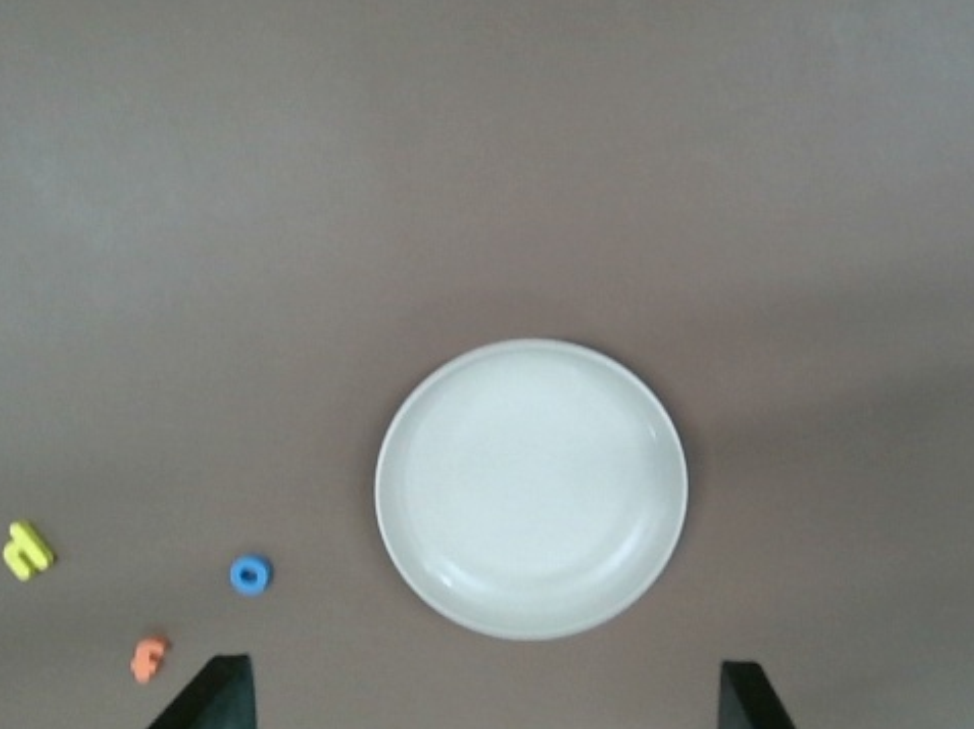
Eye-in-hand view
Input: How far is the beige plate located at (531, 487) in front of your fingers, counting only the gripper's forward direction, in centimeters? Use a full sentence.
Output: In the pointing direction, the distance still to close between the jaws and the beige plate located at (531, 487) is 35.5 cm.
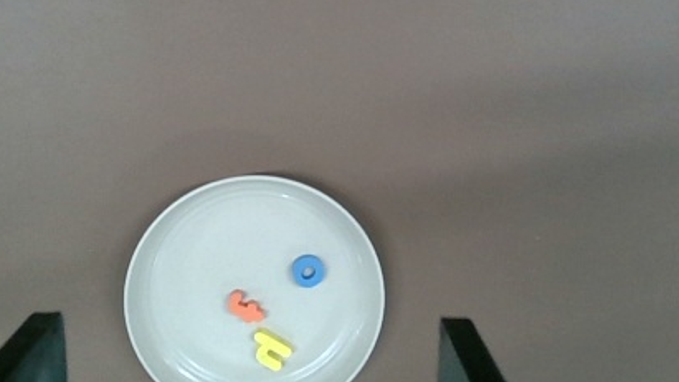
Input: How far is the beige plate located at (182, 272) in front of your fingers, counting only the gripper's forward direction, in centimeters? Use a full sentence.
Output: In the pointing direction, the distance still to close between the jaws and the beige plate located at (182, 272) is 32.7 cm.
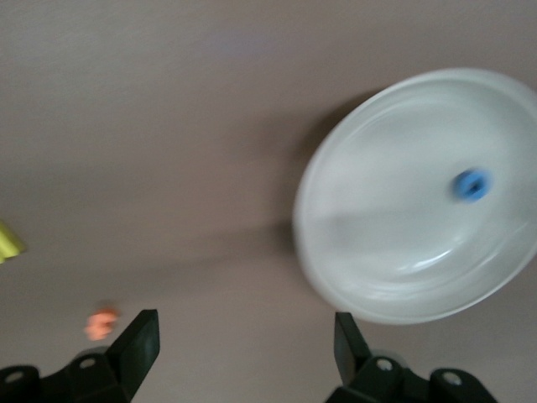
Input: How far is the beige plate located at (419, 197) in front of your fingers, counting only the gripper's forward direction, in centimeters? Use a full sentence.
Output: In the pointing direction, the distance still to close between the jaws and the beige plate located at (419, 197) is 10.0 cm.
